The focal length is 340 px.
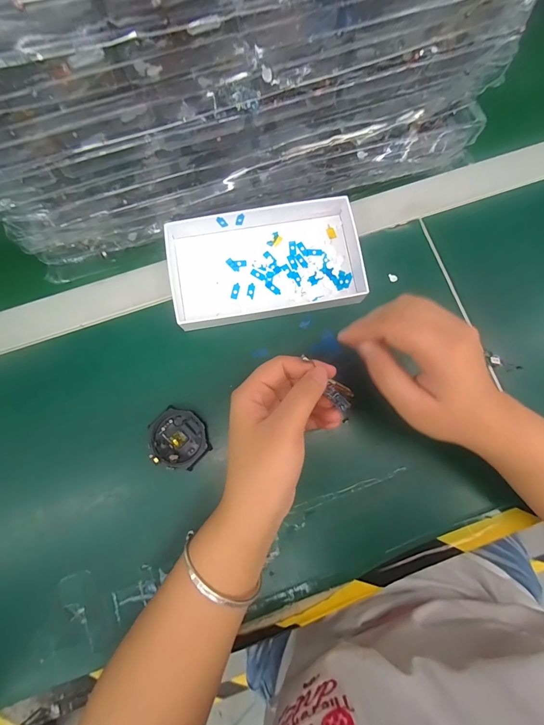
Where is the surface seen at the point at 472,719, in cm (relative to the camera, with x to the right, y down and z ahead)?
(11.7, 20.8, 19.6)

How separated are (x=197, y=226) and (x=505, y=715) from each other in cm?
40.7

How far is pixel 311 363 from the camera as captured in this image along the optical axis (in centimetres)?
24.4

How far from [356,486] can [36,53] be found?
1.151 feet

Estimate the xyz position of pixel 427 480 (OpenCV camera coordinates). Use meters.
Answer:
(0.173, 0.131, 0.376)

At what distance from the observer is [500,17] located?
0.824 feet

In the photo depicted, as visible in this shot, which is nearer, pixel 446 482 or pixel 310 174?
pixel 310 174

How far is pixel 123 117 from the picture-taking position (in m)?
0.23

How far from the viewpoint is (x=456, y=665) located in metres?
0.22

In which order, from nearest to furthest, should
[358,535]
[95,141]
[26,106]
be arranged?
[26,106], [95,141], [358,535]

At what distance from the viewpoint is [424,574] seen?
1.169 feet

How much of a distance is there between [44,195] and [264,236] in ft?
0.60

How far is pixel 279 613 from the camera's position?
0.28m

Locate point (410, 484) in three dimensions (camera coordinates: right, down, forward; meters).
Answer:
(0.157, 0.138, 0.383)

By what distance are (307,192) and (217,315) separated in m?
0.16

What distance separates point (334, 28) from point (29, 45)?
0.17 meters

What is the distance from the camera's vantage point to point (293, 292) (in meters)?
0.33

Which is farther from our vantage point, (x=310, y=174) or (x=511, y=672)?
(x=310, y=174)

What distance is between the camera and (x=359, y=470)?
406 mm

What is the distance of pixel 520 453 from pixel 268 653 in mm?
382

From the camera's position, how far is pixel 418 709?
208 millimetres

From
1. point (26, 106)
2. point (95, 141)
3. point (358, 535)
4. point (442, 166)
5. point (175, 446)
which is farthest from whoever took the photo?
point (358, 535)

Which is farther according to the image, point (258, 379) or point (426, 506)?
point (426, 506)
